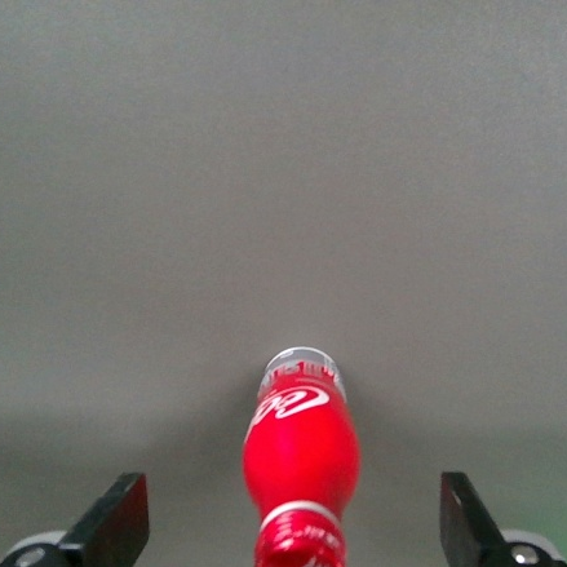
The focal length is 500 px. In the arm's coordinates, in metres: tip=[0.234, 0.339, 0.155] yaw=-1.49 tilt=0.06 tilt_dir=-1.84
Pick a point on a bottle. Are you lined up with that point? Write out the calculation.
Bottle: at (301, 455)
Where the gripper would land: (289, 432)
Gap right in the picture ≈ 0.005 m
Gap up in the picture ≈ -0.005 m
Picture right, in the arm's axes = (cos(yaw), sin(yaw)) = (cos(-1.49), sin(-1.49)) = (0.081, -0.997)
Picture up, in the arm's axes = (-sin(yaw), cos(yaw)) = (0.997, 0.081)
Move = gap right * picture right + gap up * picture up = 0.005 * (0.081, -0.997) + (-0.005) * (0.997, 0.081) = (-0.005, -0.005) m
Target = tip + move = (0.234, 0.339) + (-0.005, -0.005) = (0.229, 0.334) m
Length of the move = sqrt((-0.005)^2 + (-0.005)^2) = 0.007 m
Lined up (within 0.02 m)? 0.007 < 0.02, so yes
